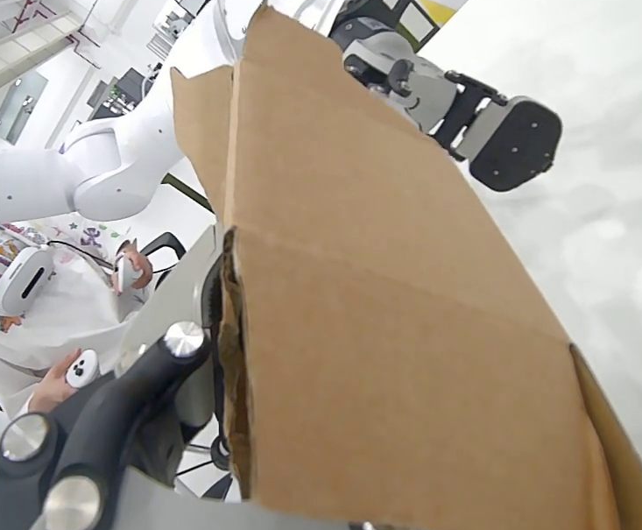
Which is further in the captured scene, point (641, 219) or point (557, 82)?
point (557, 82)

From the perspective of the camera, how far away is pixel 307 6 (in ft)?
0.940

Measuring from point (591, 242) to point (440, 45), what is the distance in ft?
1.161

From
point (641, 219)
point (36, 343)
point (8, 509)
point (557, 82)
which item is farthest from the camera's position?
point (36, 343)

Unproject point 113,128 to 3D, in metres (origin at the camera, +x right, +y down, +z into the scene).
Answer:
(-0.247, -0.162, 0.451)

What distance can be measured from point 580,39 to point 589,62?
0.035 metres

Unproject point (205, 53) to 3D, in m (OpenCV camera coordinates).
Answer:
(-0.107, -0.197, 0.358)

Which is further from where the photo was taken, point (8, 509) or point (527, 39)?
point (527, 39)

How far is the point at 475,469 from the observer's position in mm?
77

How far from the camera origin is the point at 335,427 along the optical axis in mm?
66

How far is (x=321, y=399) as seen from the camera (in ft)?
0.220

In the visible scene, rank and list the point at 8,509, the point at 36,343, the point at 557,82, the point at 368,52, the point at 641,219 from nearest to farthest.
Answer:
the point at 8,509 → the point at 368,52 → the point at 641,219 → the point at 557,82 → the point at 36,343

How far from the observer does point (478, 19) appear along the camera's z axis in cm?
49.3

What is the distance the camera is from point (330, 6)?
0.280m

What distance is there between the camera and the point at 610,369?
260 millimetres

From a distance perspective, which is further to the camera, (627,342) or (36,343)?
(36,343)

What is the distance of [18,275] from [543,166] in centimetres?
90.8

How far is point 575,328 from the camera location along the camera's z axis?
28.3 cm

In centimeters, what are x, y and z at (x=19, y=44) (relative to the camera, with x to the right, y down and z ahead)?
(-417.0, -305.8, 483.9)

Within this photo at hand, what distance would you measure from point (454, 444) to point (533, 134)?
0.807ft

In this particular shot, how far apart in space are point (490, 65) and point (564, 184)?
0.191 meters

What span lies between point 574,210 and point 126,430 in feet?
1.090

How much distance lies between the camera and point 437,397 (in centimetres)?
7.9
